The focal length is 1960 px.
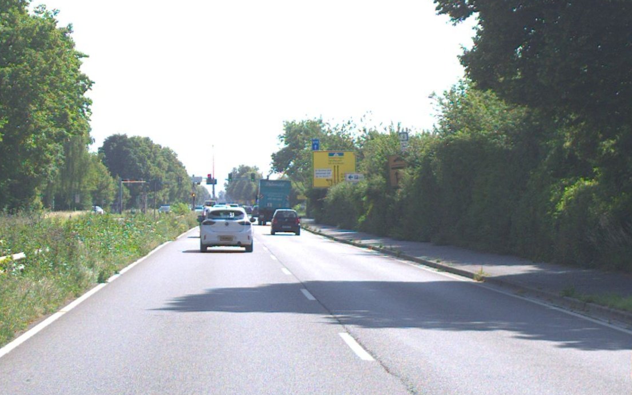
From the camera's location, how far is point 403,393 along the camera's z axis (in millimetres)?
16083

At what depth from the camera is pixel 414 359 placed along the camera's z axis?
19.6 meters

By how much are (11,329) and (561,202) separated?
31856 millimetres

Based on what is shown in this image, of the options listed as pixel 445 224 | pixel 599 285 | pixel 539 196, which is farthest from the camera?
pixel 445 224

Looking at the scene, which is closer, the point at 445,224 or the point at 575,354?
the point at 575,354

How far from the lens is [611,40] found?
3947 centimetres

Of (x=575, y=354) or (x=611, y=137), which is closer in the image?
(x=575, y=354)

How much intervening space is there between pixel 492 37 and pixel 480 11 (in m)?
2.26

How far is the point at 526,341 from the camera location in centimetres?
2269

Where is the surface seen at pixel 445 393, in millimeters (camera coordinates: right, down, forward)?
(1055, 1596, 16032)

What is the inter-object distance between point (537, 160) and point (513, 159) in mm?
5351

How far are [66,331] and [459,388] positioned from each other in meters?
8.31

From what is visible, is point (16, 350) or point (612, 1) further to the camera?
point (612, 1)

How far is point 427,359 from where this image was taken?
19.7 m

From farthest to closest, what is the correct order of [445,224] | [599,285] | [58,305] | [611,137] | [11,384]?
[445,224] > [611,137] > [599,285] > [58,305] > [11,384]

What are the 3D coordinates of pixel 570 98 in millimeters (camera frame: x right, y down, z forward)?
(5177, -1997, 40124)

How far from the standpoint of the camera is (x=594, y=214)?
45517 millimetres

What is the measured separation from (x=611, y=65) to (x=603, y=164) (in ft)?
41.8

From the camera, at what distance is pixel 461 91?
6839cm

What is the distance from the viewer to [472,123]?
219 ft

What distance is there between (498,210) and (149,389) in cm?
4648

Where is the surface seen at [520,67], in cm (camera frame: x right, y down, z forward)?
(426, -269, 4091)

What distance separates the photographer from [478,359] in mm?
19697
